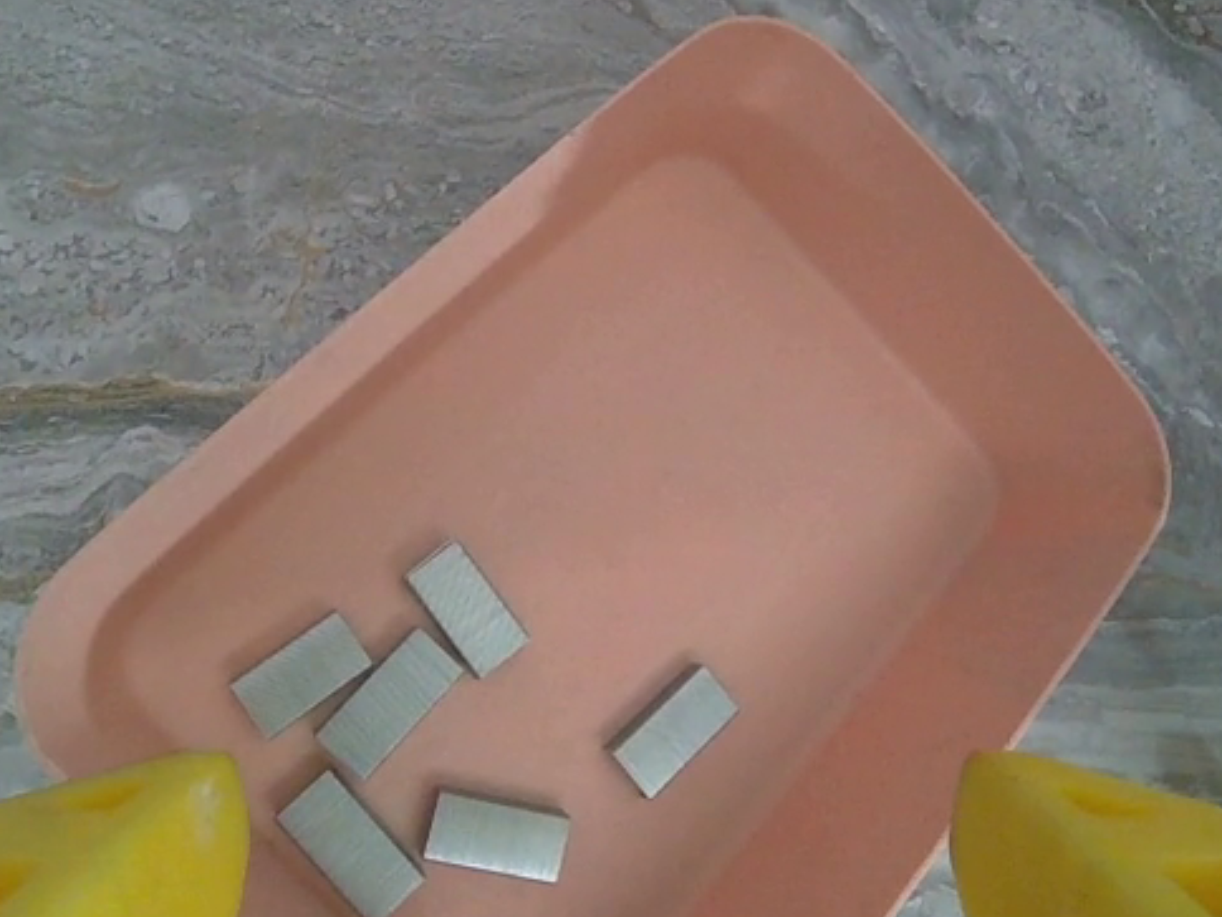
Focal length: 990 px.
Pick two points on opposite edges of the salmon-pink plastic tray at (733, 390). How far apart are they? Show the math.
Physical size ≈ 13.1 cm
Edge pixels: (361, 312), (893, 911)
Size in the image = √((893 - 361)² + (911 - 312)²) = 801 px
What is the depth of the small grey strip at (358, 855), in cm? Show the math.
Physical size ≈ 2.7 cm
Edge pixels: (303, 794), (401, 903)
Size in the image = √((401 - 303)² + (903 - 794)²) = 147 px
Depth = focal length · physical size / size in the image = 990 · 2.7 / 147 = 18.2 cm
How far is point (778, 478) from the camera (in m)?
0.219
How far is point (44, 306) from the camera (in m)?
0.186
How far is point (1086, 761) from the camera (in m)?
0.228
